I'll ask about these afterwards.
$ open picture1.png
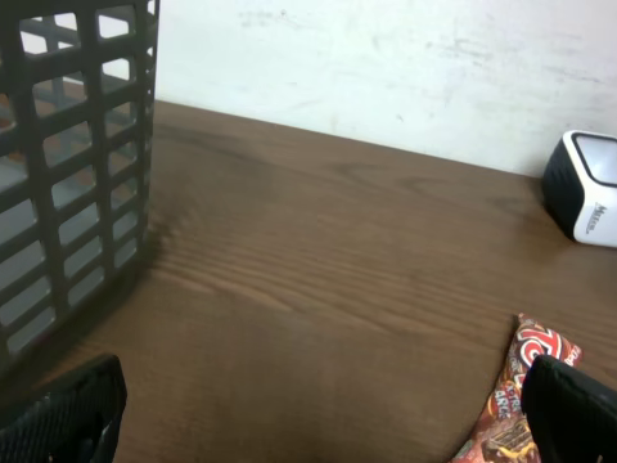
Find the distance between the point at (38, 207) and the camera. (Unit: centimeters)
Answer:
Roughly 18.1 cm.
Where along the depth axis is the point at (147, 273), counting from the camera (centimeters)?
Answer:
Roughly 32.8 cm.
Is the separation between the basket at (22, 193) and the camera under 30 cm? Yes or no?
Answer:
Yes.
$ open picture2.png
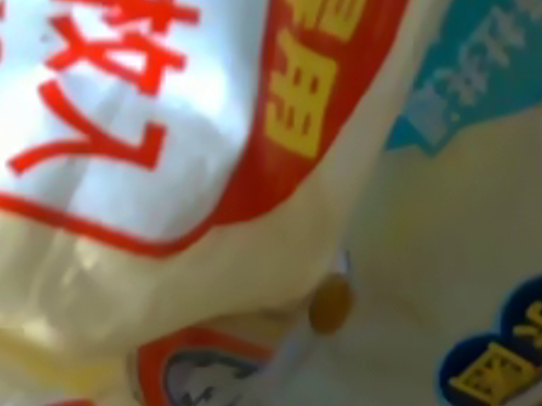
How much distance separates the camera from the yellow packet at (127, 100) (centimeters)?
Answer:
Roughly 6.2 cm.
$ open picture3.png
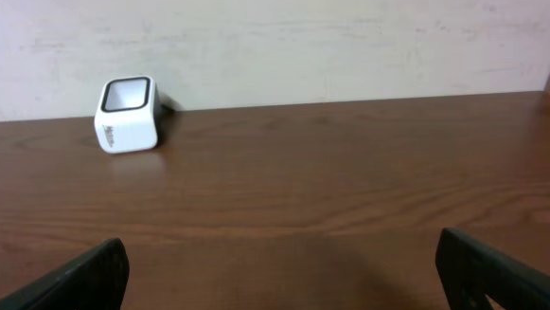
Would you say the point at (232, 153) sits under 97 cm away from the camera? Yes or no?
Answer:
Yes.
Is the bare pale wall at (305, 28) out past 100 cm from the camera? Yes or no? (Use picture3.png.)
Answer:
No.
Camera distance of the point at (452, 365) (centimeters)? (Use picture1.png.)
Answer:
Roughly 29.4 cm.
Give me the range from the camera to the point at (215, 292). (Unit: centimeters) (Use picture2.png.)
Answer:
Roughly 6.9 cm.
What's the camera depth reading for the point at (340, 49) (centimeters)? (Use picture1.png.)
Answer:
Roughly 53.3 cm.
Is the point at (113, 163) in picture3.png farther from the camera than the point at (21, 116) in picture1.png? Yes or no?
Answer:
Yes.
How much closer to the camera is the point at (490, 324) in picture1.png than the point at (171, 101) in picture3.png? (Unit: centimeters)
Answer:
26.7 cm.
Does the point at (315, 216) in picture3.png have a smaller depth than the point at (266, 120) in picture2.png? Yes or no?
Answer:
No.
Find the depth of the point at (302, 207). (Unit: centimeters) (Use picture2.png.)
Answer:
Roughly 7.3 cm.
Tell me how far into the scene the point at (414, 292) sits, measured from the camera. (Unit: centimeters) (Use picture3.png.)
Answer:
Roughly 25.9 cm.
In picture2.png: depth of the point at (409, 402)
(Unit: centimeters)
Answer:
Roughly 10.6 cm.
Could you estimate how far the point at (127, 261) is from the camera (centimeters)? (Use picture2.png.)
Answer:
Roughly 6.3 cm.
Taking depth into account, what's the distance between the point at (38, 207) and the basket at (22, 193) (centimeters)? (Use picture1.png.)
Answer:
Roughly 1.1 cm.
